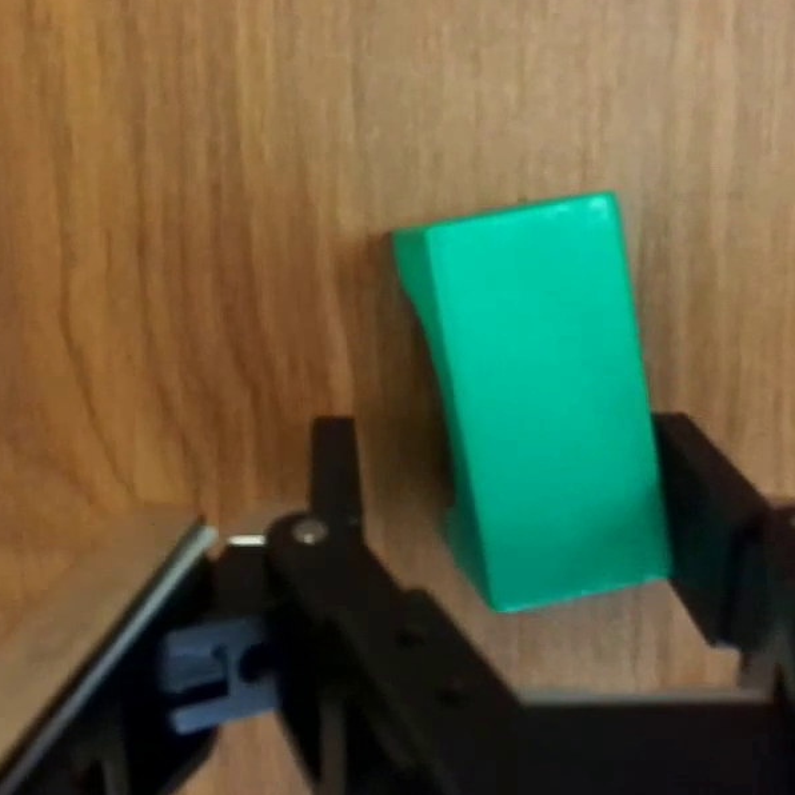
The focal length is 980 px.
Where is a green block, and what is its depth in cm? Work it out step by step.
Position in the image: (546, 404)
Edge pixels: (501, 210), (586, 596)
Span in pixels = sqrt((586 - 501)^2 + (596 - 210)^2) = 395 px
Actual span ≈ 6.4 cm
Distance from the camera = focal length * actual span / span in pixels = 980 * 6.4 / 395 = 15.9 cm
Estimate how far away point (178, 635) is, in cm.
11.3
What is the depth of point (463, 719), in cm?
8.4
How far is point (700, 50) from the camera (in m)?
0.180
